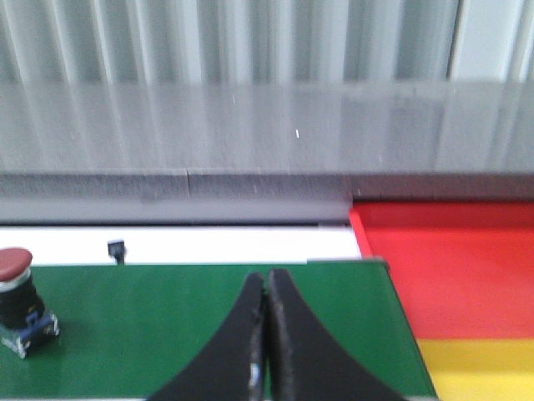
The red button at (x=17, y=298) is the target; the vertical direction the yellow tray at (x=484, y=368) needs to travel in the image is up.
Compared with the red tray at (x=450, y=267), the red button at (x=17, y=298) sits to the left in the photo.
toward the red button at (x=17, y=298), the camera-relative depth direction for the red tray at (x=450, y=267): closer
